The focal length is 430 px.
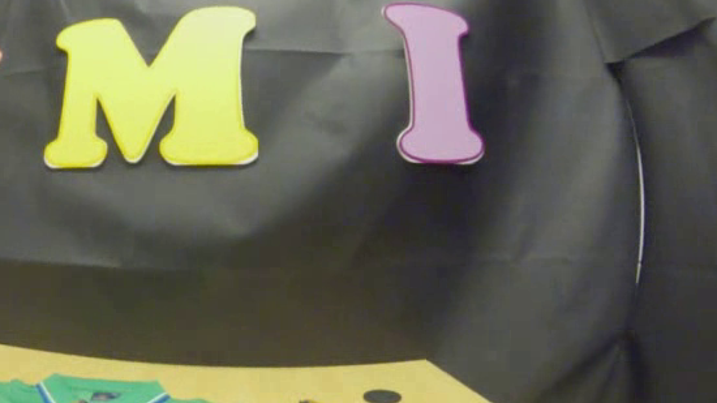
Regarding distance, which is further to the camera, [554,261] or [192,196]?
[554,261]

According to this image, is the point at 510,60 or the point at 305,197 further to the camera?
the point at 510,60

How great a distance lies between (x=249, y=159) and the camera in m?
0.60

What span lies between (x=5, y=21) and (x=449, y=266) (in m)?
1.00

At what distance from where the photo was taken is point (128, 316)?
54.3 cm

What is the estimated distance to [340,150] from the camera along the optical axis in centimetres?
62.0

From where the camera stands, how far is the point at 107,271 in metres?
0.53

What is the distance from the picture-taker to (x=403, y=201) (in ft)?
2.10

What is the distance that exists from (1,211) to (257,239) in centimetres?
43.1

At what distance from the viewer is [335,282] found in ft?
2.06

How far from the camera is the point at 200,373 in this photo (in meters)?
0.56

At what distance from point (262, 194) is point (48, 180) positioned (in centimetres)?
34.8

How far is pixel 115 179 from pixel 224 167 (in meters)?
0.17

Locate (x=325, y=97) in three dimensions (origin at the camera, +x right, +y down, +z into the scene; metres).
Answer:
(-0.044, -0.182, 0.634)

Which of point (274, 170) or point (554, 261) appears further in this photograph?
point (554, 261)

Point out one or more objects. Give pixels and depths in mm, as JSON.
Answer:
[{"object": "collar", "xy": [107, 393], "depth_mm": 403}]

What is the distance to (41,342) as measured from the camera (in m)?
0.51

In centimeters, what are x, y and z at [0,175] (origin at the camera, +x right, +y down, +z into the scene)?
(-57.5, -6.2, 49.9)
